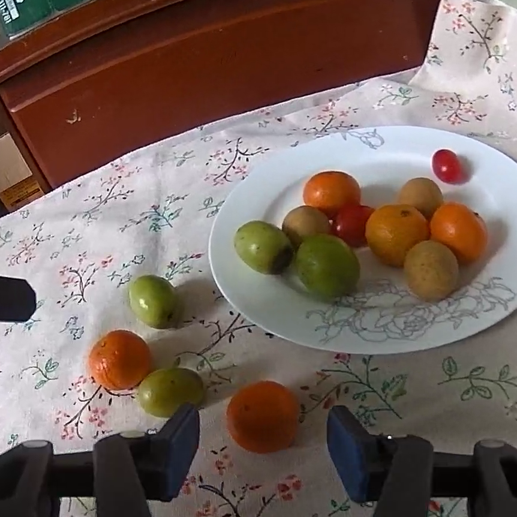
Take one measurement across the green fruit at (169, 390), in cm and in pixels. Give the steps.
Physical span ~ 3.2 cm
Edge pixels: (138, 402), (202, 379)
Span in pixels = sqrt((202 - 138)**2 + (402 - 379)**2) = 68 px
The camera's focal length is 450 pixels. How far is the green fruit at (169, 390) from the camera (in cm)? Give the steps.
Distance from the camera = focal length * physical span / span in pixels = 450 * 3.2 / 68 = 21.2 cm
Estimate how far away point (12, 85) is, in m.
0.331
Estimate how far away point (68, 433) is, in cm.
21.8
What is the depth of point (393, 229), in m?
0.215
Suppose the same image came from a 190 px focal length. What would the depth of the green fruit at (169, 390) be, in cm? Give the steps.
Distance from the camera = focal length * physical span / span in pixels = 190 * 3.2 / 68 = 8.9 cm
